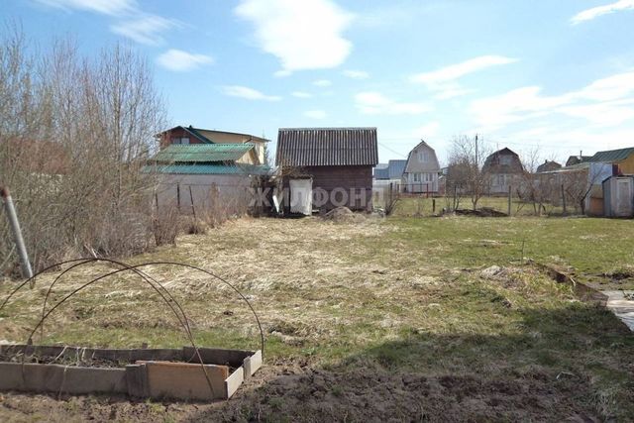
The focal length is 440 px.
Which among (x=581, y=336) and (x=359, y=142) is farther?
(x=359, y=142)

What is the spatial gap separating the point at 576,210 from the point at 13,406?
24.2 metres

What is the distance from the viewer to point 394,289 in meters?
6.60

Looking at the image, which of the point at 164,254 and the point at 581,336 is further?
the point at 164,254

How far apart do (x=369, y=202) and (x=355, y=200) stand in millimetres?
726

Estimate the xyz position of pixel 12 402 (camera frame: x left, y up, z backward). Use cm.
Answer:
(225, -141, -326)

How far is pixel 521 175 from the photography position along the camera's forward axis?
26.6 m

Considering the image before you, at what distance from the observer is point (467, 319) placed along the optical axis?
5121 mm

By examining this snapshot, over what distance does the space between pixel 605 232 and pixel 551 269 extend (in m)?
8.03

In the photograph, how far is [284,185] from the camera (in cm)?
2169

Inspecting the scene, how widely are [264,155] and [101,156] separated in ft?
78.2

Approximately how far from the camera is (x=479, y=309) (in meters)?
5.49

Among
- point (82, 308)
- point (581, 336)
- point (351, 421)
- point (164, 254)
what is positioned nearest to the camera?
point (351, 421)

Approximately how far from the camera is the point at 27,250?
309 inches

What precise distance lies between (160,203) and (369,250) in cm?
630

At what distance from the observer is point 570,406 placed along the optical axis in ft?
10.2

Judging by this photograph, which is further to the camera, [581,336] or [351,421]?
[581,336]

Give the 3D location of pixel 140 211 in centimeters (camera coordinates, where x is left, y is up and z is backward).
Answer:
(461, 0, -1151)

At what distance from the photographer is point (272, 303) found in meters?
6.01

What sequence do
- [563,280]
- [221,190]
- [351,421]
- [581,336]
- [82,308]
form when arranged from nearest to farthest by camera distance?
1. [351,421]
2. [581,336]
3. [82,308]
4. [563,280]
5. [221,190]

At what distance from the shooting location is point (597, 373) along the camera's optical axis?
11.8 feet

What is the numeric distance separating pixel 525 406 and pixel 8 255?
7865 millimetres

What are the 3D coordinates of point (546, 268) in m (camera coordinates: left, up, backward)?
(-4.00, -1.00, -7.70)
